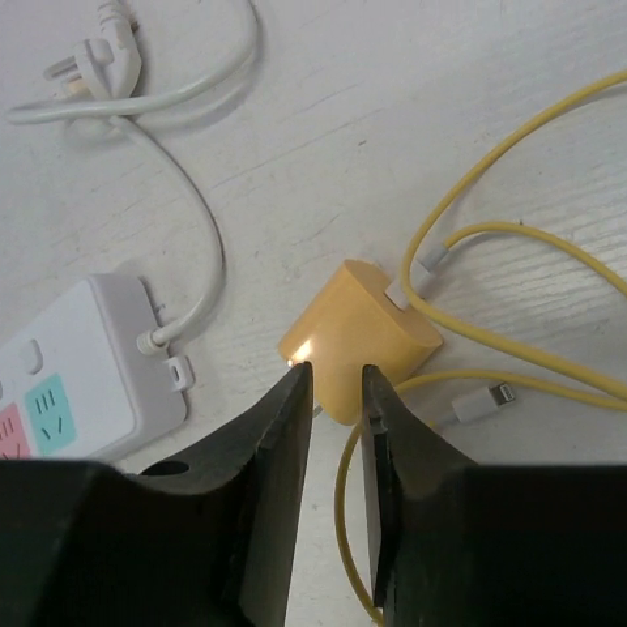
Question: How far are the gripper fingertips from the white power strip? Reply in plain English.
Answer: About 157 mm straight-line.

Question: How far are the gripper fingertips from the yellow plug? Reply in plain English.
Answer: About 27 mm straight-line.

